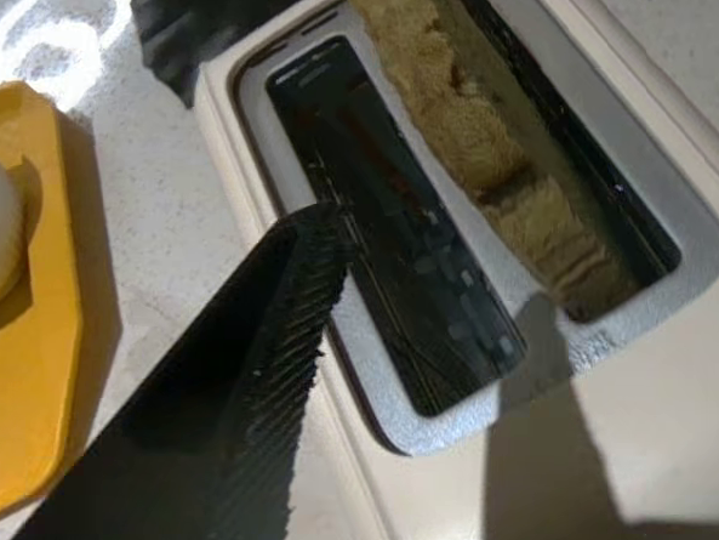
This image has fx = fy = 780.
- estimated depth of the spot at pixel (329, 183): 22 cm
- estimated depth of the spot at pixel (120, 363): 44 cm
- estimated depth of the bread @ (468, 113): 15 cm
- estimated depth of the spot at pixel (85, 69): 57 cm
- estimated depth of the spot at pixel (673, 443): 15 cm
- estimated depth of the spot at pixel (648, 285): 17 cm
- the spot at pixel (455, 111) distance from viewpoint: 15 cm
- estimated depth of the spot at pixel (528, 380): 17 cm
